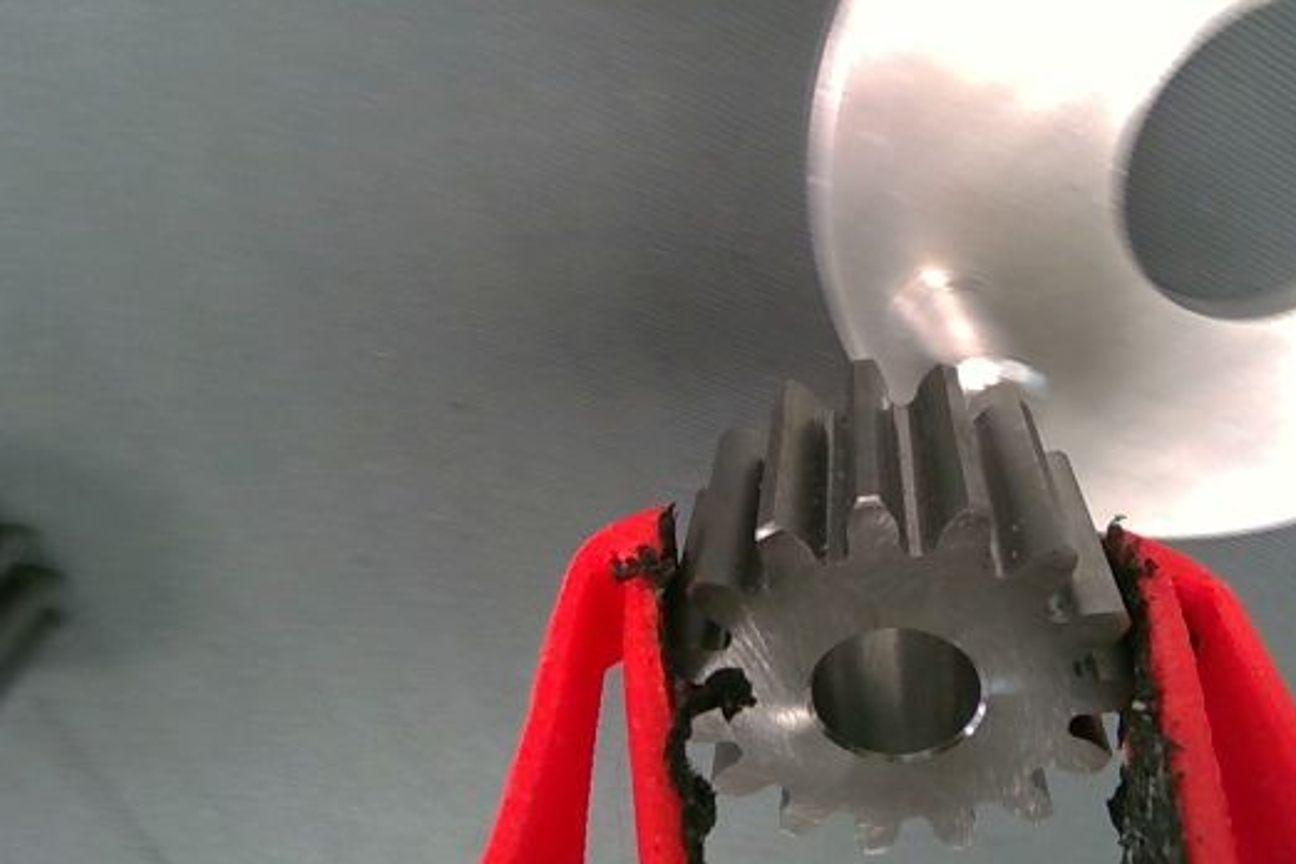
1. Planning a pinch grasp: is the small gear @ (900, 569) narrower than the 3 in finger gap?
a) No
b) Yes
b)
